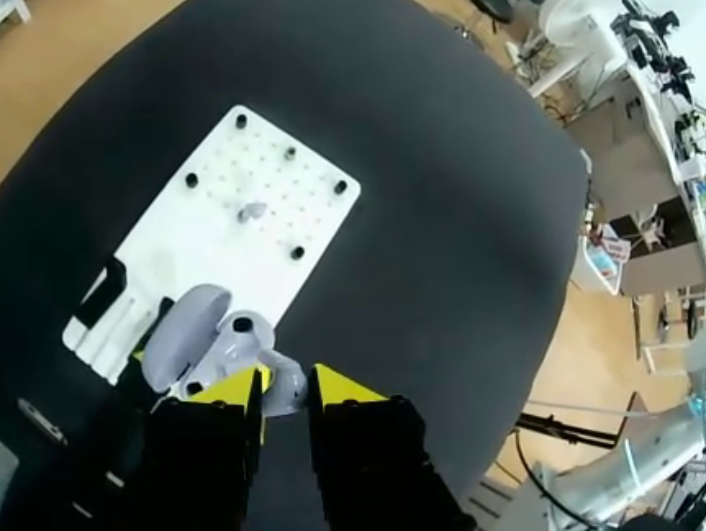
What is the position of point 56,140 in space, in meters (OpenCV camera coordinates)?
(-0.310, -0.132, 0.250)

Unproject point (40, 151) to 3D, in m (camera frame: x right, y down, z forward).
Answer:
(-0.328, -0.119, 0.241)

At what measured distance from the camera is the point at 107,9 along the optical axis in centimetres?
94.1

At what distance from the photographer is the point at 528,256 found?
0.433 meters

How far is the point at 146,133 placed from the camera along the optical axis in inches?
11.31

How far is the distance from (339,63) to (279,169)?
17.4 centimetres

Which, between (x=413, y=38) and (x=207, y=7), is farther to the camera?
(x=413, y=38)

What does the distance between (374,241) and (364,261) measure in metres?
0.024

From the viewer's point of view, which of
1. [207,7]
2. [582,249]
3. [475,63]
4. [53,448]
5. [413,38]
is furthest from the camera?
[582,249]

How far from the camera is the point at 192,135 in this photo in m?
0.304

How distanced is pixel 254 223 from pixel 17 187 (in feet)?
0.896

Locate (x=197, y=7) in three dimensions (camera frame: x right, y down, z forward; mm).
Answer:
(-189, -337, 324)

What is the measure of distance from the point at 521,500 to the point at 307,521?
386 mm

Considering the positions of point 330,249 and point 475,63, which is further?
point 475,63

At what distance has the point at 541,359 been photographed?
422 millimetres

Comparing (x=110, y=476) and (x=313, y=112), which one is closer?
(x=110, y=476)

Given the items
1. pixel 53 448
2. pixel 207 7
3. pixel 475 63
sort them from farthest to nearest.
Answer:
pixel 475 63 → pixel 207 7 → pixel 53 448

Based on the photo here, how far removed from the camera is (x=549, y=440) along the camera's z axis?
1.364m

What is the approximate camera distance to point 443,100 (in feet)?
1.390

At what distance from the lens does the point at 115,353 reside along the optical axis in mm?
249

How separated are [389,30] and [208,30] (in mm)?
254

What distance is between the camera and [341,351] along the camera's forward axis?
0.326 m

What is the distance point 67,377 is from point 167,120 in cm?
28.0
